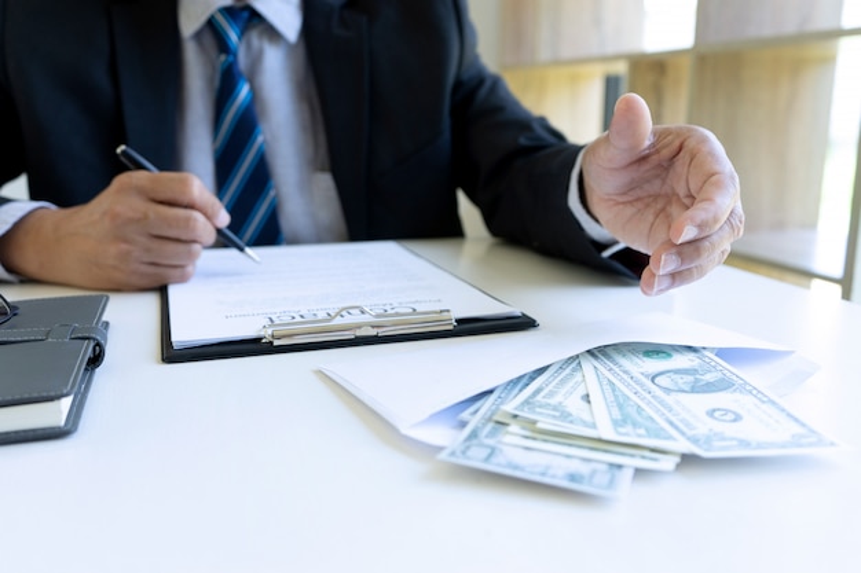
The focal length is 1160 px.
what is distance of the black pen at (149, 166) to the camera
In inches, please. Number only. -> 31.7
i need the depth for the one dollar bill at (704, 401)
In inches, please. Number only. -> 20.8
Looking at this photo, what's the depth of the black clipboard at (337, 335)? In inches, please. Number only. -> 24.9
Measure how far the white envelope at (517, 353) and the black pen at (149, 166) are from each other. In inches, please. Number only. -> 13.5
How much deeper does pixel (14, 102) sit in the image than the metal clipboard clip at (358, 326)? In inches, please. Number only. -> 13.2
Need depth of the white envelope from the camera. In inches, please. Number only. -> 23.4
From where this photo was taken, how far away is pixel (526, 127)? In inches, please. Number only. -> 38.5
